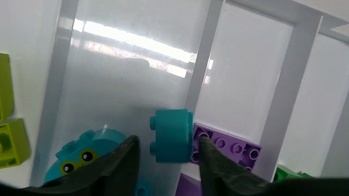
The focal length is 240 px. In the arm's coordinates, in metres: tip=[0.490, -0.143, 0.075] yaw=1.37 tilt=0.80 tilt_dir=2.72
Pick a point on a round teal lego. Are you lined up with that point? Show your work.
Round teal lego: at (172, 135)
Where the gripper would land if lowered vertically: (168, 141)
Offset right in the image ≈ 0.001 m
Offset up in the image ≈ 0.006 m
Image right, in the arm's axes = (cos(yaw), sin(yaw)) = (cos(1.37), sin(1.37)) = (0.199, 0.980)
Image up, in the arm's axes = (-sin(yaw), cos(yaw)) = (-0.980, 0.199)
Move = offset right × image right + offset up × image up = 0.001 × (0.199, 0.980) + 0.006 × (-0.980, 0.199) = (-0.006, 0.002) m
Target = tip + move = (0.490, -0.143) + (-0.006, 0.002) = (0.484, -0.141) m
Distance to move = √((-0.006)² + 0.002²) = 0.006 m
Lined up (within 0.02 m)? 0.006 < 0.02, so yes
